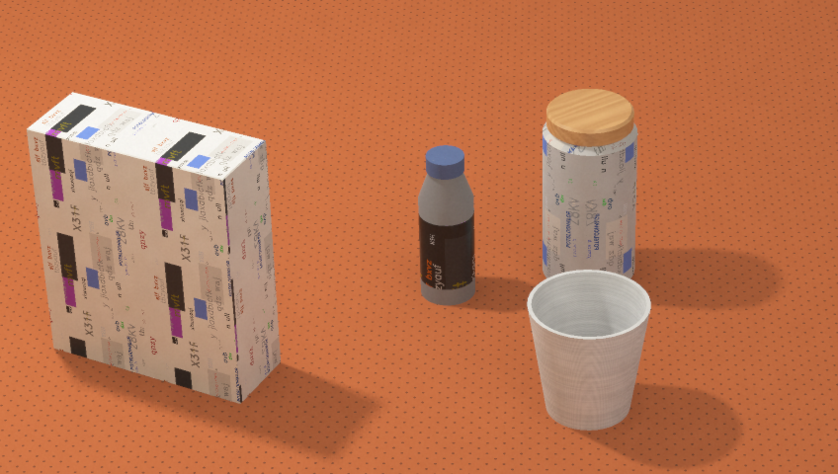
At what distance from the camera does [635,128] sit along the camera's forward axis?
80.28 inches

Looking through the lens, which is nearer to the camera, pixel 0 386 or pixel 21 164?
pixel 0 386

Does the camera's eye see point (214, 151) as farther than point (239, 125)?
No

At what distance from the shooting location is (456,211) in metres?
2.03

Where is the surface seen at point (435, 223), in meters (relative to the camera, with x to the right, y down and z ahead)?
(0.013, -0.010, 2.040)

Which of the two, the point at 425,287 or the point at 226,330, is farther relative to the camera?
the point at 425,287

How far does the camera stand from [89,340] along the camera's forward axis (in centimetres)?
201.9

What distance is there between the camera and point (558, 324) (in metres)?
1.96

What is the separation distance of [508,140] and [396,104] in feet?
0.39

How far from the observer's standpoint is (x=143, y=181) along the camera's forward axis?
6.253 feet

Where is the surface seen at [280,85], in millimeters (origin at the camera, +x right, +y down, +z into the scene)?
(-126, -138, 2385)

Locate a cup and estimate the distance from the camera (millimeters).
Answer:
[588, 345], 1880 millimeters

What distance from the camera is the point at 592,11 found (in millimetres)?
2490

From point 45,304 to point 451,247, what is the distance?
32.9cm

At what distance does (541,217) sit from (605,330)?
239 mm

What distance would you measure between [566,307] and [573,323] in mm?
15

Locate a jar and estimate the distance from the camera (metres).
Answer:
(589, 184), 2.023 metres

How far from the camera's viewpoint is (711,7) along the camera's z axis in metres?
2.49

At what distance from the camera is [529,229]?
217.0 cm
